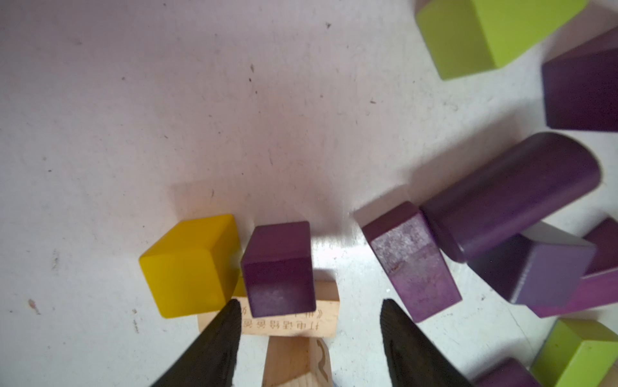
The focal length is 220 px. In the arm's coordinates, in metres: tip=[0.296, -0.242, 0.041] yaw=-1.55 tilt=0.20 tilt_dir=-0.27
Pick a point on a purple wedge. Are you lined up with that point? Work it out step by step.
Purple wedge: pixel (411, 261)
Where the gripper would land: (310, 312)
Error right in the image ≈ 0.050 m
Error up in the image ≈ 0.014 m
Image right, in the arm's axes = (cos(yaw), sin(yaw)) = (cos(-1.55), sin(-1.55)) = (0.021, -1.000)
Image up, in the arm's axes = (-sin(yaw), cos(yaw)) = (1.000, 0.021)
Move = error right × image right + error up × image up = 0.050 × (0.021, -1.000) + 0.014 × (1.000, 0.021) = (0.015, -0.050) m
New position = tip + move = (0.296, -0.242) + (0.015, -0.050) = (0.311, -0.292) m
Length of the move = √(0.015² + (-0.050)²) = 0.052 m
Lined up (within 0.02 m)? 0.052 ≥ 0.02, so no
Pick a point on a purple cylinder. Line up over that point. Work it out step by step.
Purple cylinder: pixel (512, 191)
Where the gripper would land: (310, 312)
Error right in the image ≈ 0.081 m
Error up in the image ≈ 0.050 m
Image right, in the arm's axes = (cos(yaw), sin(yaw)) = (cos(-1.55), sin(-1.55)) = (0.021, -1.000)
Image up, in the arm's axes = (-sin(yaw), cos(yaw)) = (1.000, 0.021)
Move = error right × image right + error up × image up = 0.081 × (0.021, -1.000) + 0.050 × (1.000, 0.021) = (0.052, -0.080) m
New position = tip + move = (0.296, -0.242) + (0.052, -0.080) = (0.348, -0.322) m
Length of the move = √(0.052² + (-0.080)²) = 0.095 m
Lined up already (within 0.02 m)? 0.095 ≥ 0.02, so no
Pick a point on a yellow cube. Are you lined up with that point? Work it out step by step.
Yellow cube: pixel (191, 264)
Where the gripper would land: (310, 312)
Error right in the image ≈ -0.047 m
Error up in the image ≈ 0.025 m
Image right, in the arm's axes = (cos(yaw), sin(yaw)) = (cos(-1.55), sin(-1.55)) = (0.021, -1.000)
Image up, in the arm's axes = (-sin(yaw), cos(yaw)) = (1.000, 0.021)
Move = error right × image right + error up × image up = -0.047 × (0.021, -1.000) + 0.025 × (1.000, 0.021) = (0.024, 0.048) m
New position = tip + move = (0.296, -0.242) + (0.024, 0.048) = (0.320, -0.194) m
Length of the move = √(0.024² + 0.048²) = 0.054 m
Lined up (within 0.02 m)? 0.054 ≥ 0.02, so no
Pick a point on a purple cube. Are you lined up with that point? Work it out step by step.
Purple cube: pixel (277, 268)
Where the gripper would land: (310, 312)
Error right in the image ≈ -0.014 m
Error up in the image ≈ 0.022 m
Image right, in the arm's axes = (cos(yaw), sin(yaw)) = (cos(-1.55), sin(-1.55)) = (0.021, -1.000)
Image up, in the arm's axes = (-sin(yaw), cos(yaw)) = (1.000, 0.021)
Move = error right × image right + error up × image up = -0.014 × (0.021, -1.000) + 0.022 × (1.000, 0.021) = (0.022, 0.014) m
New position = tip + move = (0.296, -0.242) + (0.022, 0.014) = (0.318, -0.228) m
Length of the move = √(0.022² + 0.014²) = 0.026 m
Lined up (within 0.02 m)? 0.026 ≥ 0.02, so no
